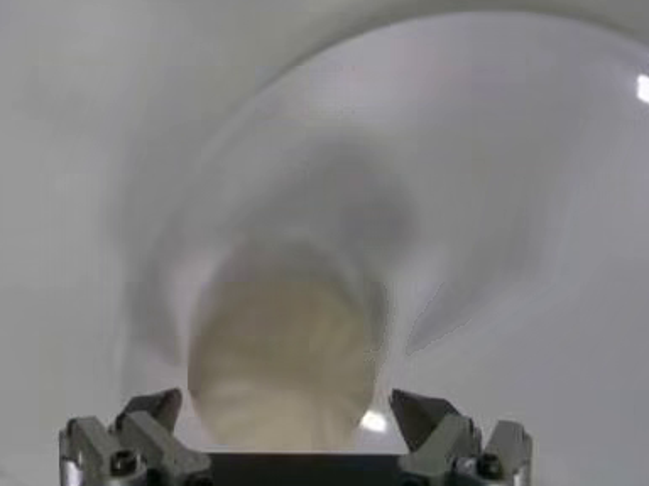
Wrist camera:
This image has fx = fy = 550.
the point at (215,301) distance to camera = 24 centimeters
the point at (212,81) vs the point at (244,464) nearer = The point at (244,464)
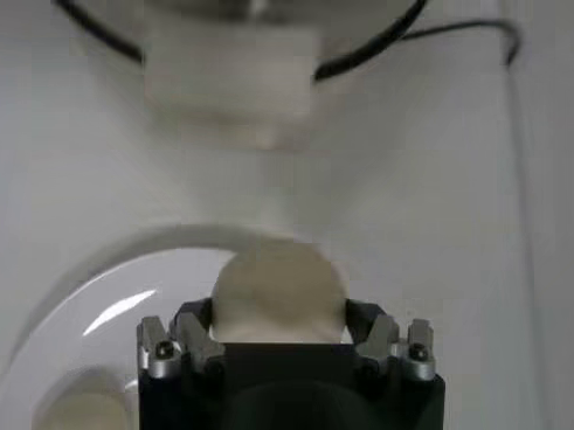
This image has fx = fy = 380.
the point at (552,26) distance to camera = 48 centimeters
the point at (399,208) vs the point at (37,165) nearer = The point at (37,165)
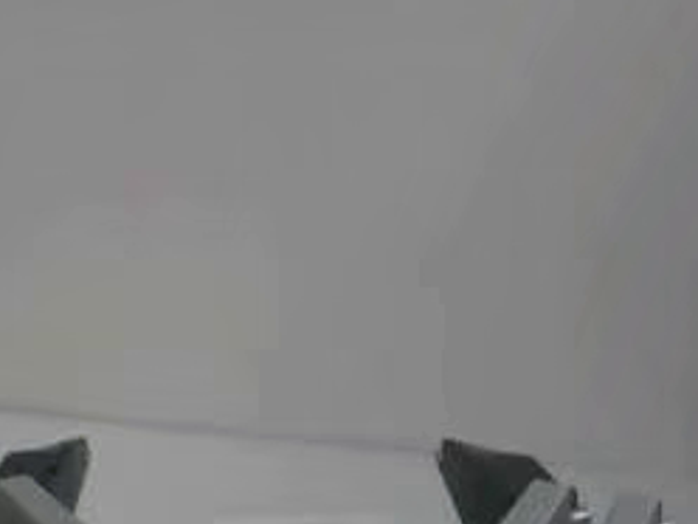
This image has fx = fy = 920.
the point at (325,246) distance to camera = 65 centimeters
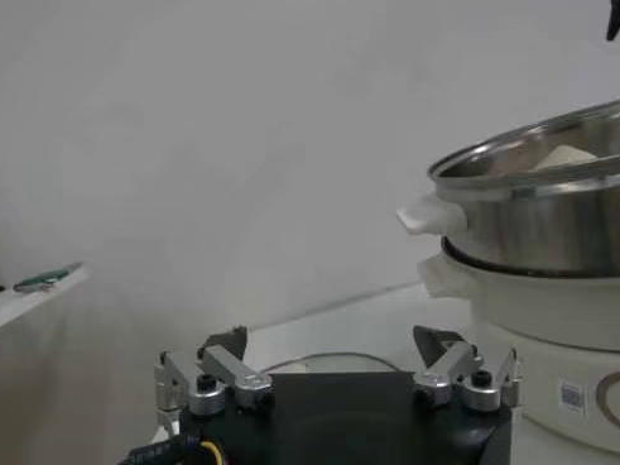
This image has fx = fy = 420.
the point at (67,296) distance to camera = 75 centimeters
